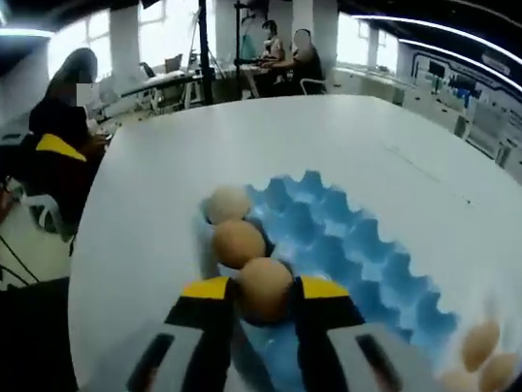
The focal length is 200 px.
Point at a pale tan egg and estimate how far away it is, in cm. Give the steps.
Location: (228, 202)
Opposite edges: (205, 209), (249, 198)
Size in the image = sqrt((249 - 205)**2 + (209 - 198)**2) = 45 px
Real size ~ 4.2 cm
Distance from the camera = focal length * real size / size in the image = 200 * 4.2 / 45 = 18.7 cm
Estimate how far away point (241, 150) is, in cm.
35.7
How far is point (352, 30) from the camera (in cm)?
405.7
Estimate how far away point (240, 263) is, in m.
0.13
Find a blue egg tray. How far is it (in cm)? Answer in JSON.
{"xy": [323, 239], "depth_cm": 15.9}
